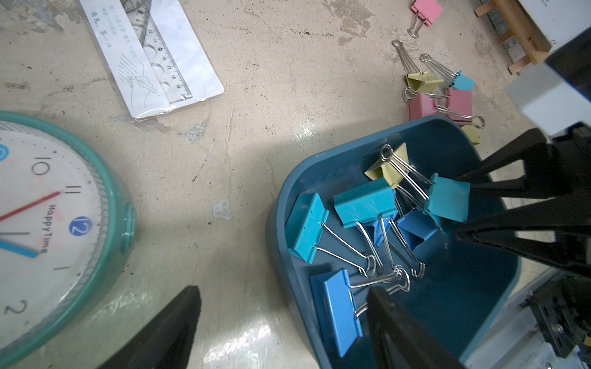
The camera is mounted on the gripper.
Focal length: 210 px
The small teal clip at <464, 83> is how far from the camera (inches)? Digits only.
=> 13.1
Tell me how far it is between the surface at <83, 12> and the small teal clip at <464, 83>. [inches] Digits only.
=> 18.8
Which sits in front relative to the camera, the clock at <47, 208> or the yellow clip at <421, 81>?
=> clock
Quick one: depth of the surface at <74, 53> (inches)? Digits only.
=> 6.2
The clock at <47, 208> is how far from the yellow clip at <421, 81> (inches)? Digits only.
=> 16.3
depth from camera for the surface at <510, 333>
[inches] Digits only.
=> 10.1
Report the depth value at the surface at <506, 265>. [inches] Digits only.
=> 7.8
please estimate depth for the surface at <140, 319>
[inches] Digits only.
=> 5.2
